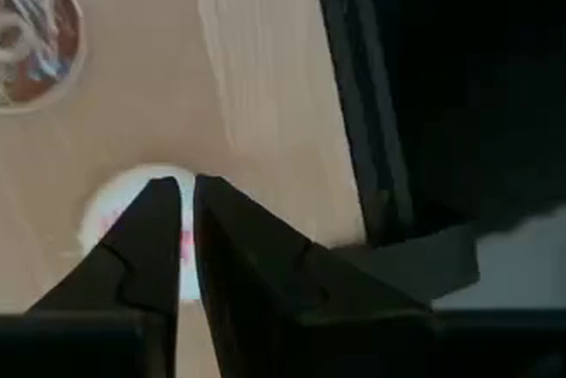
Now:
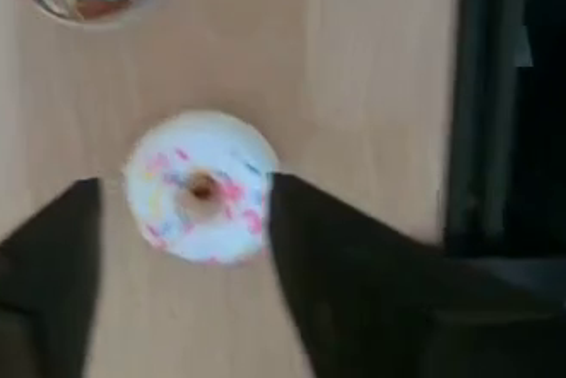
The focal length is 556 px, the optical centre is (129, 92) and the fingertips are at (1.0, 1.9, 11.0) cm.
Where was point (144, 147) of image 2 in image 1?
[93, 210]
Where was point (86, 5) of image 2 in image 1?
[15, 90]
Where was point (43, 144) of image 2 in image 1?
out of view
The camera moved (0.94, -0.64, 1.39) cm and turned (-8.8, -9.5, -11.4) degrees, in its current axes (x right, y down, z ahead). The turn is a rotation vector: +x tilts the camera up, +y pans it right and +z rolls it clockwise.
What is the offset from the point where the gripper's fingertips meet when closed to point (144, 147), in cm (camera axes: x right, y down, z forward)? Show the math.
Same point in image 1: (93, 210)
Lens distortion: small
Without the rotation = (93, 210) rotated by (8.8, 9.5, 11.4) degrees = (171, 123)
Disparity in x = 171 - 144 = 27 px
Pixels from centre = 171 - 129 = 42 px
Depth = (focal length * move right - pixels from centre * move ahead) / disparity = (556 * 0.94 - 42 * 1.39) / 27 = (522.64 - 58.38) / 27 = 464.26 / 27 = 17.2 cm
Right of the camera = (x - centre x) * depth / focal length = (144 - 129) * 17.2 / 556 = 0.5 cm
Down from the camera = (y - centre y) * depth / focal length = (147 - 92) * 17.2 / 556 = 1.7 cm
Offset = (right, down, depth) - fingertips = (0.5, 1.7, 17.2) - (1.0, 1.9, 11.0) = (-0.5, -0.2, 6.2) cm
Would closing now pinch that exact spot? no
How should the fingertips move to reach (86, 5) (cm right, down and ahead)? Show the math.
Same point in image 1: (15, 90)
Lens distortion: small
Without the rotation = (15, 90) rotated by (8.8, 9.5, 11.4) degrees = (118, -8)
Disparity in x = 118 - 86 = 32 px
Pixels from centre = 118 - 129 = -11 px
Depth = (focal length * move right - pixels from centre * move ahead) / disparity = (556 * 0.94 - (-11) * 1.39) / 32 = (522.64 - (-15.29)) / 32 = 537.93 / 32 = 16.8 cm
Right of the camera = (x - centre x) * depth / focal length = (86 - 129) * 16.8 / 556 = -1.3 cm
Down from the camera = (y - centre y) * depth / focal length = (5 - 92) * 16.8 / 556 = -2.6 cm
Offset = (right, down, depth) - fingertips = (-1.3, -2.6, 16.8) - (1.0, 1.9, 11.0) = (-2.3, -4.5, 5.8) cm
Would closing now pinch that exact spot? no
